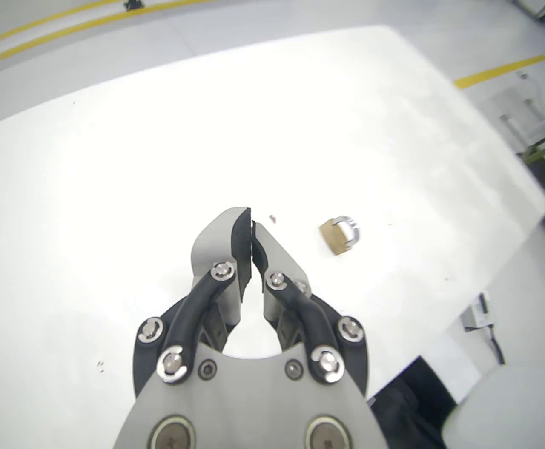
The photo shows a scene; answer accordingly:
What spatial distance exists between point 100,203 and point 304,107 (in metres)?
0.355

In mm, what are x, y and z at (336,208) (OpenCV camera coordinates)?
(115, -27, 298)

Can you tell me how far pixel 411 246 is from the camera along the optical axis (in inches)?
11.58

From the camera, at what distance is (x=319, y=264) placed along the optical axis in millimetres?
269

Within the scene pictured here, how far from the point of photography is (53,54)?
109.2 centimetres

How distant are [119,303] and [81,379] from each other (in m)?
0.087

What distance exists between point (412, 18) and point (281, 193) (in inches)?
114.51

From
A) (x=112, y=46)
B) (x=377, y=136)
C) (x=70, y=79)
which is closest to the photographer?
(x=377, y=136)

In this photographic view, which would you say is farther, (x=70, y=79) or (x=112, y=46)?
(x=112, y=46)

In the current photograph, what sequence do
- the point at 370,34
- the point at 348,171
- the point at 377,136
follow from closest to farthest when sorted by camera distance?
the point at 348,171 → the point at 377,136 → the point at 370,34

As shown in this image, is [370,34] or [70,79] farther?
[70,79]

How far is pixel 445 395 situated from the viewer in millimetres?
425

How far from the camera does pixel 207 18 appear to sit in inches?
52.45

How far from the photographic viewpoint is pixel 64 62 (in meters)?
1.084

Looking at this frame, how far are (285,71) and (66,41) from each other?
68.30 inches

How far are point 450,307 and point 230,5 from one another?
2.171 m

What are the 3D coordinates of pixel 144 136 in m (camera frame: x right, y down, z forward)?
(-0.171, -0.136, 0.300)

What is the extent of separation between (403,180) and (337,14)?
2143mm

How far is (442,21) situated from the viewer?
1.886m

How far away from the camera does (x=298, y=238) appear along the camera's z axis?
0.908 feet

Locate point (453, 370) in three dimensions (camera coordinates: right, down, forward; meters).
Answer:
(0.506, 0.372, 0.475)

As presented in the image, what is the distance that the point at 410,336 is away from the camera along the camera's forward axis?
0.824ft

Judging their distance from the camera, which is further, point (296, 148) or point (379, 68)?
point (379, 68)
